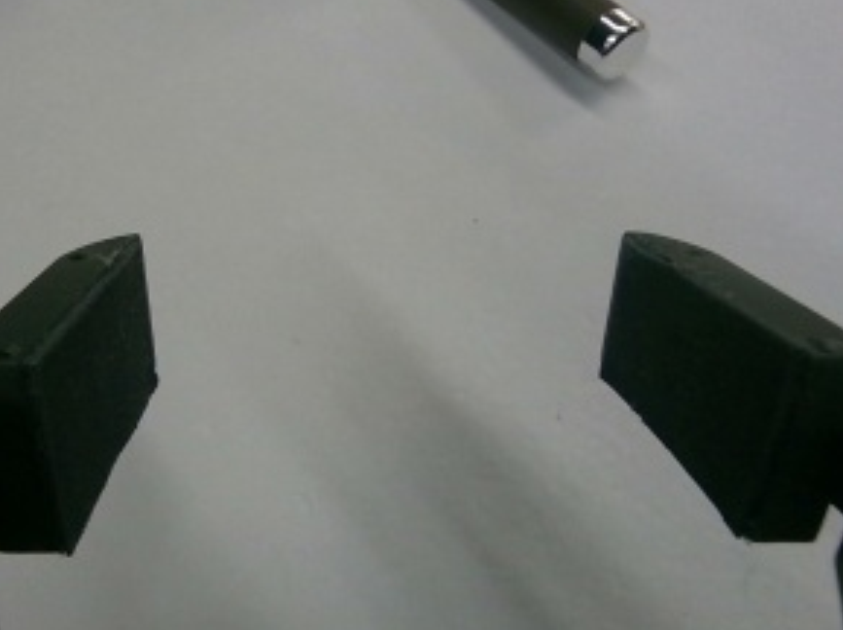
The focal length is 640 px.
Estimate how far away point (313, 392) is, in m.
0.156
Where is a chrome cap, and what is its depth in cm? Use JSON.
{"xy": [616, 39], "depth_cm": 18.1}
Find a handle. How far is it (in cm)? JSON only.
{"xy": [573, 16], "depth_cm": 18.9}
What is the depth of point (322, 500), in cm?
14.3
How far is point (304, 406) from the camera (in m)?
0.155
